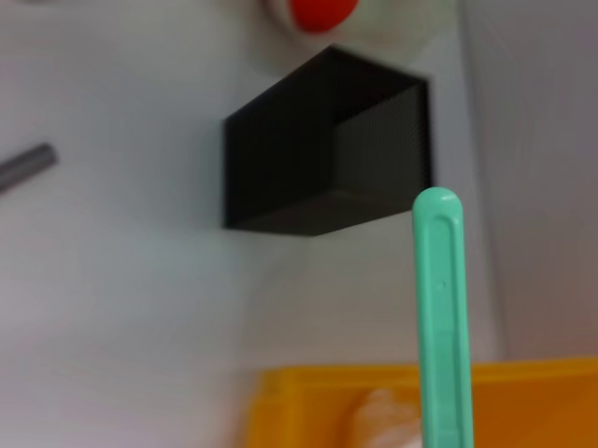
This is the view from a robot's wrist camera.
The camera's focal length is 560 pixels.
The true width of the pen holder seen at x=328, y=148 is 128 mm.
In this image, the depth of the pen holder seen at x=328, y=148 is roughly 267 mm.
